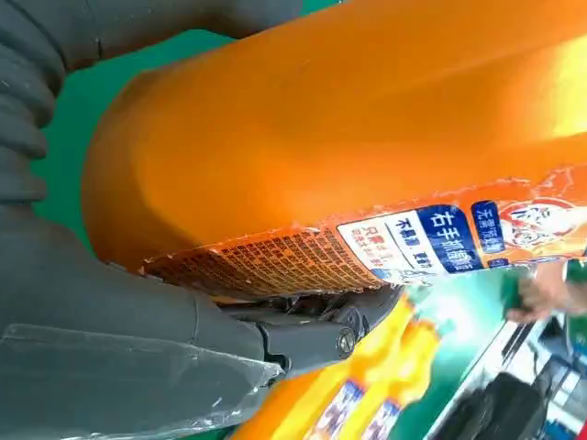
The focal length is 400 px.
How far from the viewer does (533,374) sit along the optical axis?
42.90 inches

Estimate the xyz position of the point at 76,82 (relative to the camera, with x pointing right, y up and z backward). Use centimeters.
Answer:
(-11.0, 7.0, -20.8)

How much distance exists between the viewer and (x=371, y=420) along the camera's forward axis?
1.312 ft

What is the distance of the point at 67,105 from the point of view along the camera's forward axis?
0.684ft

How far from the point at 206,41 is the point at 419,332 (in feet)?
1.186

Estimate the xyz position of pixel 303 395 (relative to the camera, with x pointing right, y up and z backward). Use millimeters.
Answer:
(8, -138, -310)

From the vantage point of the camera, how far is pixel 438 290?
1.785 feet

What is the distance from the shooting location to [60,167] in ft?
0.711

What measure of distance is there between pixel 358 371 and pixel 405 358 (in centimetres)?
9.3

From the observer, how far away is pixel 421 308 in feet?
1.728

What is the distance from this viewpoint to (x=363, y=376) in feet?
1.176

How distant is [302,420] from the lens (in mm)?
313

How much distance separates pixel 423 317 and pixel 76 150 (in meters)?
0.473

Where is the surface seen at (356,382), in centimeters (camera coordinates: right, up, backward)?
(5.7, -14.8, -35.5)

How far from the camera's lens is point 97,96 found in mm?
215
